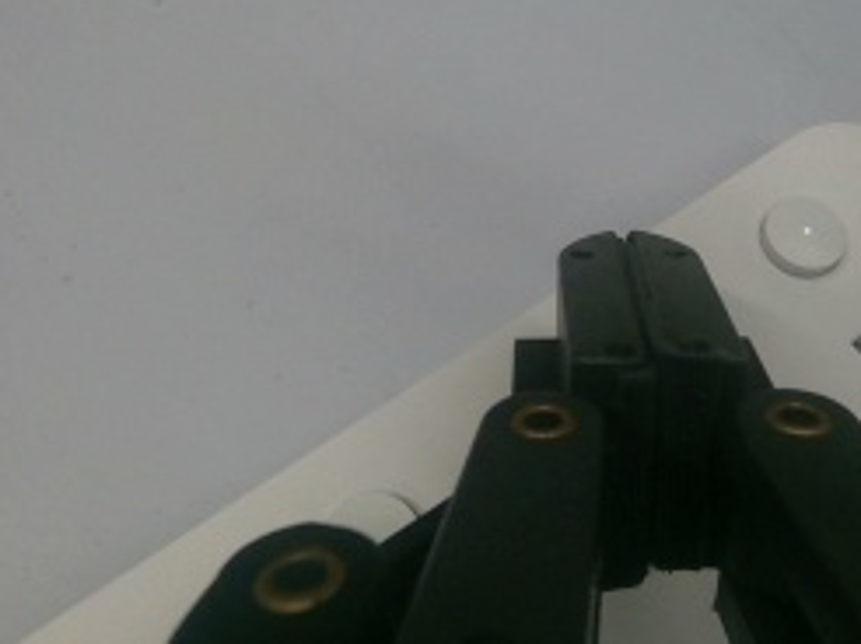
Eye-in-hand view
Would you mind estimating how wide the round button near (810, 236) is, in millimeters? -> It's about 14 mm across.
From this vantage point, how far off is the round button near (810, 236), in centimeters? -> 12.7 cm, roughly.
